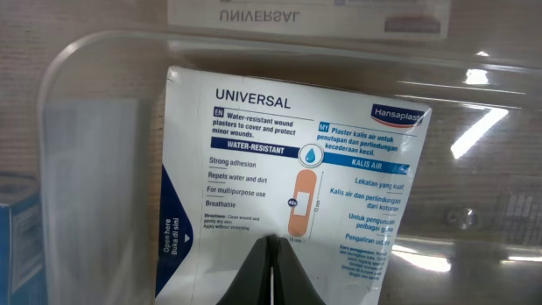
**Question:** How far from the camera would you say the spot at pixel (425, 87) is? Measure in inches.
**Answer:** Roughly 4.9 in

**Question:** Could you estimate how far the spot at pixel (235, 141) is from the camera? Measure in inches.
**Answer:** Roughly 3.7 in

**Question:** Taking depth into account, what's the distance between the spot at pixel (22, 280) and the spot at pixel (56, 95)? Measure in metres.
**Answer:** Roughly 0.073 m

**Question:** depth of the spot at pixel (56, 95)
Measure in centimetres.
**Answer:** Roughly 11.9 cm

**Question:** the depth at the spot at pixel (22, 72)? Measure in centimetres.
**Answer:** Roughly 11.6 cm

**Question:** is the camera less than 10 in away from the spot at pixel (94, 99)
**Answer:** Yes

